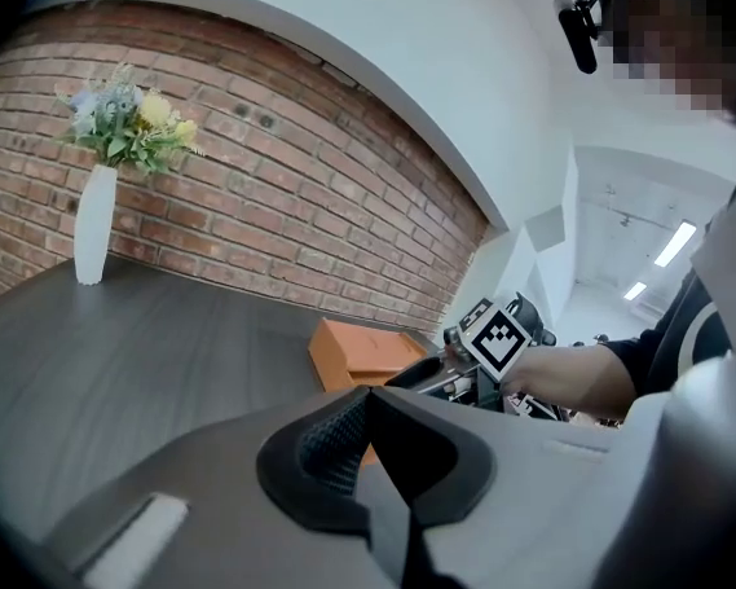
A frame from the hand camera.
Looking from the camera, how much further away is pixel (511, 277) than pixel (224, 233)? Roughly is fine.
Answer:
19 inches
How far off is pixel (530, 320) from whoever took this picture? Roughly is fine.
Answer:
36 inches
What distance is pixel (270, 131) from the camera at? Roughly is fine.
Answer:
15 inches
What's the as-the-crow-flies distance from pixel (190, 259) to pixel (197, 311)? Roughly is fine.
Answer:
7 inches
